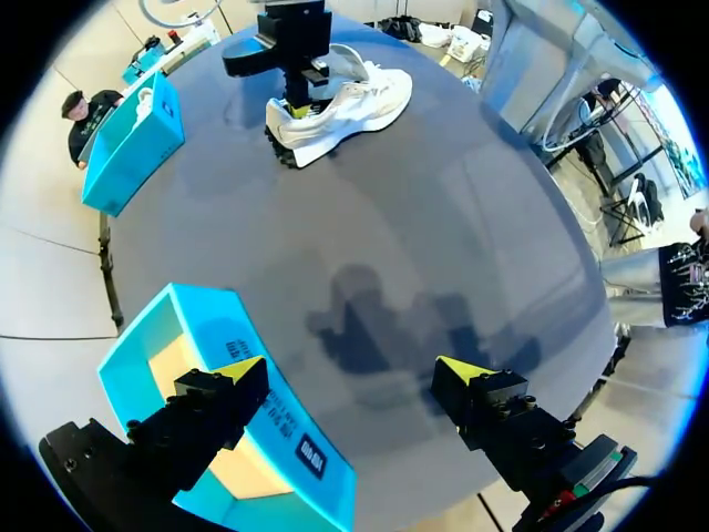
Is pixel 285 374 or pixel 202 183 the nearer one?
pixel 285 374

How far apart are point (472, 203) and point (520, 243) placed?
110mm

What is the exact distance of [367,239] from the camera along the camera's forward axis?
1.099ft

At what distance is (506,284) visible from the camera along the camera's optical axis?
12.40 inches

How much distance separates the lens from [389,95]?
309 millimetres

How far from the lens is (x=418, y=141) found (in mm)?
355

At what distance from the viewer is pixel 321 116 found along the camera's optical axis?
27.7 cm

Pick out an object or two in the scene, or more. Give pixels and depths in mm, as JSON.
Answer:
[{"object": "sneaker", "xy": [343, 104], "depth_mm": 275}]

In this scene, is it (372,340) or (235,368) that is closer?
(235,368)

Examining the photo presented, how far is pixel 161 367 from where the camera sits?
316 mm

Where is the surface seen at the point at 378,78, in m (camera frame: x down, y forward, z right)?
(-0.318, 0.287, 0.043)

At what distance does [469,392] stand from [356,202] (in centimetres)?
31.2

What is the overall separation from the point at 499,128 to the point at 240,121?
1.806 ft

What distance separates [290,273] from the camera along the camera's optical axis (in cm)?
33.4

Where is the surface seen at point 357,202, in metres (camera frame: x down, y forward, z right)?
(-0.105, 0.344, 0.007)

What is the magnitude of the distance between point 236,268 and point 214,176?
0.651ft

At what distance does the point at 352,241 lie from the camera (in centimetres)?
33.6
